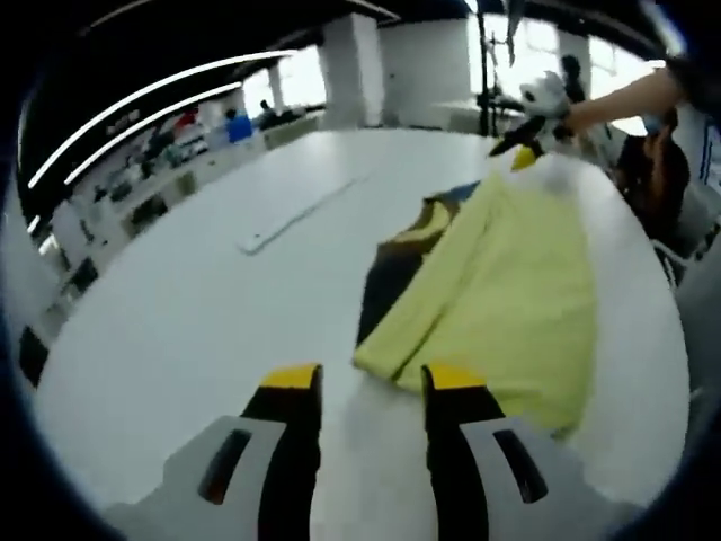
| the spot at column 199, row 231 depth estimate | 37.9 cm |
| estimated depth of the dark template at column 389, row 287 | 20.1 cm |
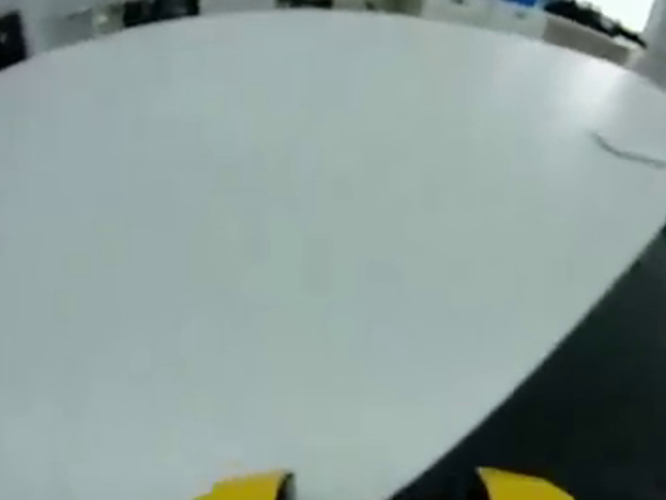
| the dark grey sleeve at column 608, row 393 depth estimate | 14.4 cm |
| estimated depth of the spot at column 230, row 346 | 16.3 cm |
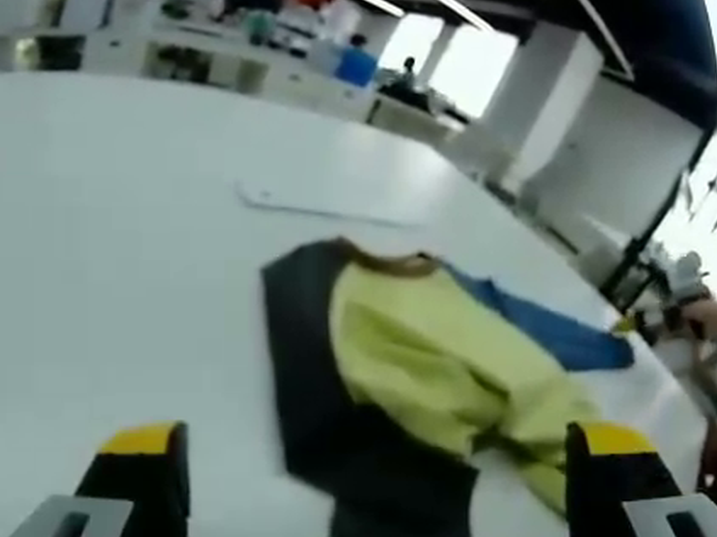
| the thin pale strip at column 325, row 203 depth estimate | 49.5 cm |
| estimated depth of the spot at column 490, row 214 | 78.4 cm |
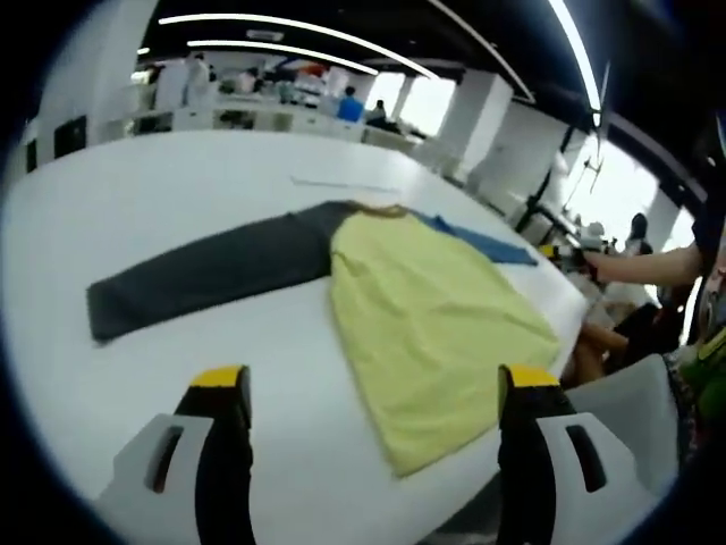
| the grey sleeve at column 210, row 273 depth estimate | 21.7 cm |
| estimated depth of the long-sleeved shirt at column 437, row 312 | 28.4 cm |
